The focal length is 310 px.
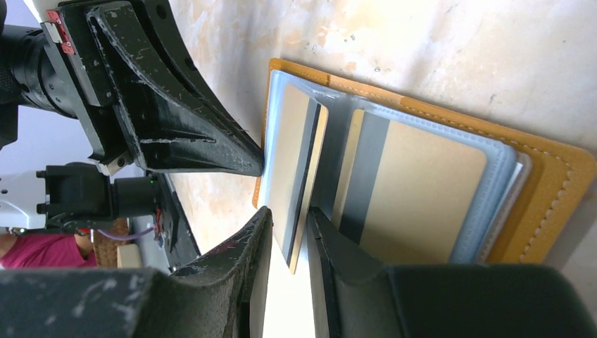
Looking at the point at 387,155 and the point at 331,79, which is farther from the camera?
the point at 331,79

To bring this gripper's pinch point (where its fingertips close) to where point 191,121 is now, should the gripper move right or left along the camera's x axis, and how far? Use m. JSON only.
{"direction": "left", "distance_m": 0.062}

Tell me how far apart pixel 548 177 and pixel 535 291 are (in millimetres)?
65

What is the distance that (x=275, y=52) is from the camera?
192 mm

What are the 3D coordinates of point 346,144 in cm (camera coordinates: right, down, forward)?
(2.1, -1.2, 13.3)

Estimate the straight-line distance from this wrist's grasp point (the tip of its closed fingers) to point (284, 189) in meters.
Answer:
0.020

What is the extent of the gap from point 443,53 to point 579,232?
66mm

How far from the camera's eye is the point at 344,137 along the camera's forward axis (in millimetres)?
134

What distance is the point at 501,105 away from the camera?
9.1 cm

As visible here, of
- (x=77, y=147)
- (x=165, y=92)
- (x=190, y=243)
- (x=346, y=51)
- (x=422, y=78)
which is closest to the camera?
(x=422, y=78)

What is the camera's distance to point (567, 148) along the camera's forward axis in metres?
0.078

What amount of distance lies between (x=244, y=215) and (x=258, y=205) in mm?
43

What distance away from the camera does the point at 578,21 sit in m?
0.076

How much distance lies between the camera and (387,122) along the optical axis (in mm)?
112

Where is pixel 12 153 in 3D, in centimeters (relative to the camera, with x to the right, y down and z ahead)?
(-59.1, -3.7, 62.0)

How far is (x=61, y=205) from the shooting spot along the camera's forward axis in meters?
0.382

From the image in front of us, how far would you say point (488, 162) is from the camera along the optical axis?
0.087 m

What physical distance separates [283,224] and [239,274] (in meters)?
0.096

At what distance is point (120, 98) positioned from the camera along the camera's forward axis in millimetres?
175

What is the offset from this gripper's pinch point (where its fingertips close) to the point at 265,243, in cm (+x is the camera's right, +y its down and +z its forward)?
(-0.9, 0.9, -2.7)

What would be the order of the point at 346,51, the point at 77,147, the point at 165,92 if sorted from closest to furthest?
the point at 346,51, the point at 165,92, the point at 77,147

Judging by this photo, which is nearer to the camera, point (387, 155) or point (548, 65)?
point (548, 65)

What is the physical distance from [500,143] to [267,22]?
0.531 feet

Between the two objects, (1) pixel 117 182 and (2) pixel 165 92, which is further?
(1) pixel 117 182

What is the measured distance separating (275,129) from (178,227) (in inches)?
12.12

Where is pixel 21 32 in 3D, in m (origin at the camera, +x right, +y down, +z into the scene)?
(-0.182, -0.091, 0.198)

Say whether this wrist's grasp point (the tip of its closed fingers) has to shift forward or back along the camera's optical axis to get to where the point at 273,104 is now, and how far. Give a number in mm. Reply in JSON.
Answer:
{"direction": "forward", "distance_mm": 25}
